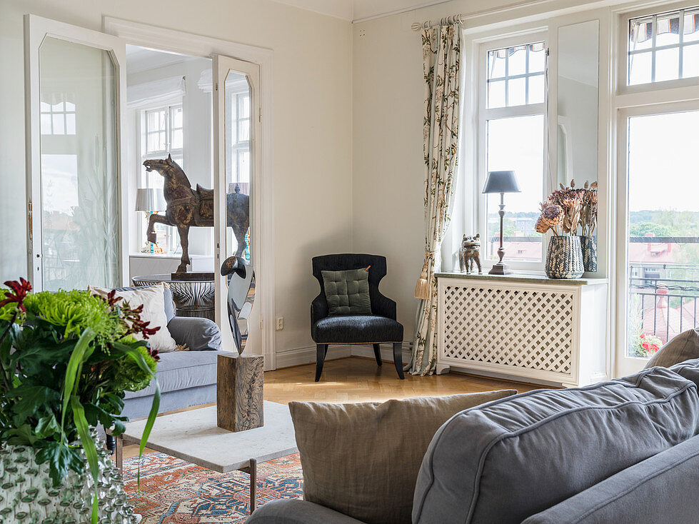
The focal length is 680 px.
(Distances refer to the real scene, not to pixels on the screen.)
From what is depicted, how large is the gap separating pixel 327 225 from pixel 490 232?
144 centimetres

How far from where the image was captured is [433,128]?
5.51 metres

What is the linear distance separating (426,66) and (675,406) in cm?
462

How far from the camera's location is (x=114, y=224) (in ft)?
14.7

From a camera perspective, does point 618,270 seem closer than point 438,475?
No

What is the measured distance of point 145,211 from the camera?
314 inches

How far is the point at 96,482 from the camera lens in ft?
3.09

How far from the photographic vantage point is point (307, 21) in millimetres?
5818

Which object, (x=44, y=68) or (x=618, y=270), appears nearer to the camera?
(x=44, y=68)

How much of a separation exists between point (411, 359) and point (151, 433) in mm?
3278

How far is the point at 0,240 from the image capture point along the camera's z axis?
4063 millimetres

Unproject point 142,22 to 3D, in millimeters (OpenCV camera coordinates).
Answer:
(-1418, -1641, 4706)

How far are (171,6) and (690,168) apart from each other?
3748mm

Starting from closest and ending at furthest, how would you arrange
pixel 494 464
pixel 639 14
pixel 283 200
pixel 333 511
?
pixel 494 464, pixel 333 511, pixel 639 14, pixel 283 200

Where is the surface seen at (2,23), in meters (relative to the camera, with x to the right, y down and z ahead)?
(-2.04, -1.40, 4.04)

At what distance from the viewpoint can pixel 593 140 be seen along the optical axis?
4864 mm

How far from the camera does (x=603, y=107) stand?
4797 millimetres

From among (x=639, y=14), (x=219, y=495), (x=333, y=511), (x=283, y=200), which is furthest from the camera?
(x=283, y=200)

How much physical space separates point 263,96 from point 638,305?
3.23 meters

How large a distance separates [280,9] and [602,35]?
2.52 meters

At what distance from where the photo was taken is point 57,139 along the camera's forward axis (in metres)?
4.18

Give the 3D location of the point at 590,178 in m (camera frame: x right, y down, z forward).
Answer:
(1.73, -0.60, 4.89)
